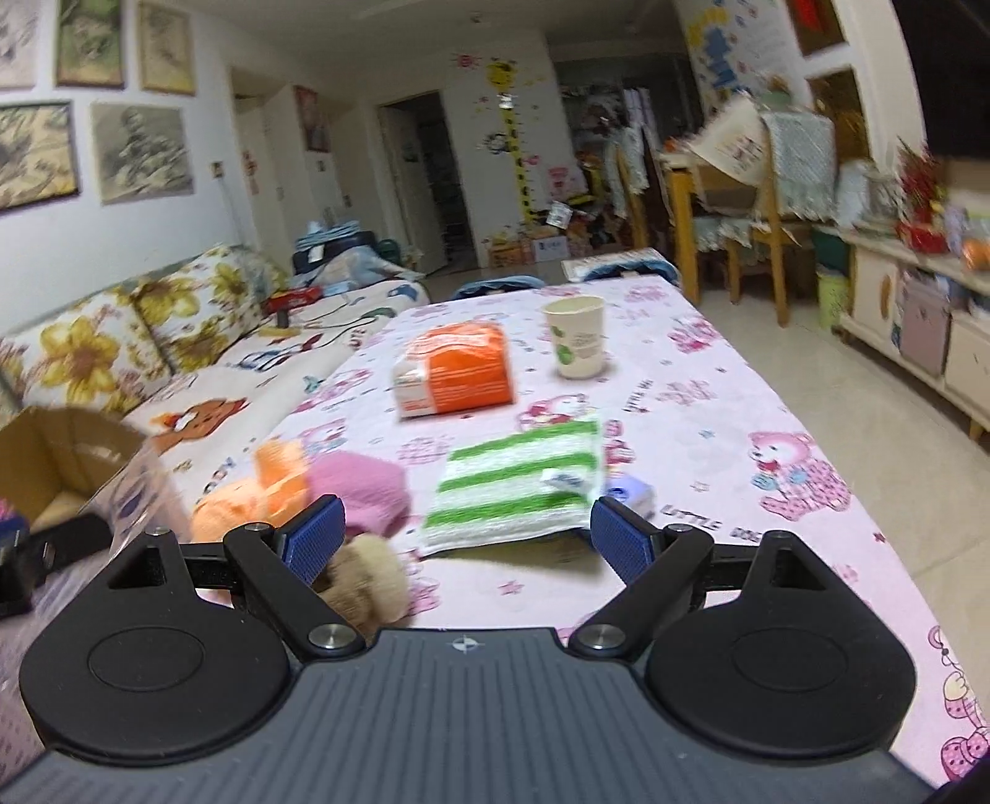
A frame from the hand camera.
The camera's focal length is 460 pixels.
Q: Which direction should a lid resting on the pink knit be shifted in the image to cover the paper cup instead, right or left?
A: right
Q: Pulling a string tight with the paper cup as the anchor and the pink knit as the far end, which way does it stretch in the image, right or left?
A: left
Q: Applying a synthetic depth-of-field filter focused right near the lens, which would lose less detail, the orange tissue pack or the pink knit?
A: the pink knit
